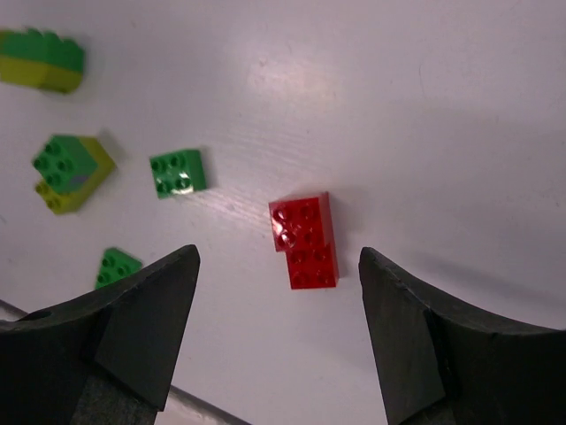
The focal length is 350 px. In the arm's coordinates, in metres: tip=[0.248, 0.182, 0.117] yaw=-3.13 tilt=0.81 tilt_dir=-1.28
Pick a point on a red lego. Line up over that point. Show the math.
Red lego: at (305, 241)
Spot straight below the gripper: (311, 230)
Offset right in the image ≈ -0.004 m
Offset up in the image ≈ -0.007 m
Image right, in the arm's axes = (cos(yaw), sin(yaw)) = (cos(-3.13), sin(-3.13)) = (-1.000, -0.012)
Image up, in the arm's axes = (-sin(yaw), cos(yaw)) = (0.012, -1.000)
Move = offset right × image right + offset up × image up = -0.004 × (-1.000, -0.012) + (-0.007) × (0.012, -1.000) = (0.004, 0.007) m
Goal = tip + move = (0.248, 0.182) + (0.004, 0.007) = (0.252, 0.189) m
Distance to move = √(0.004² + 0.007²) = 0.008 m
Lined up to begin with (within 0.02 m)? 0.008 < 0.02, so yes
